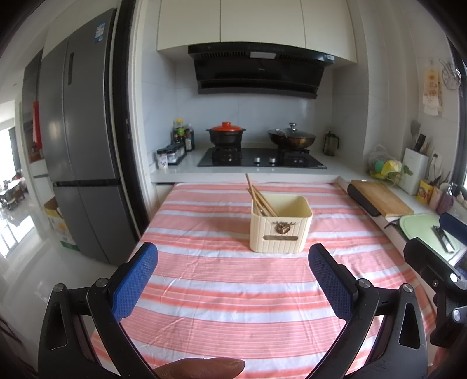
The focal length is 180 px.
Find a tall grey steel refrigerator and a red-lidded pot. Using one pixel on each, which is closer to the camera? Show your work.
Tall grey steel refrigerator: pixel (80, 187), depth ~ 87.9 cm
Red-lidded pot: pixel (226, 134), depth ~ 103.2 cm
Depths: 87.9 < 103.2
Closer to the camera: tall grey steel refrigerator
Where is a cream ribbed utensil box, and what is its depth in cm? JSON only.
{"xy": [284, 233], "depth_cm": 44.3}
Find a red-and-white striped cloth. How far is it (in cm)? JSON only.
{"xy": [214, 298], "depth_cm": 35.3}
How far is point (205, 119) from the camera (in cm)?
130.3
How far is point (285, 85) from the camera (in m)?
1.08
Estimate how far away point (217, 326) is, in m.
0.29
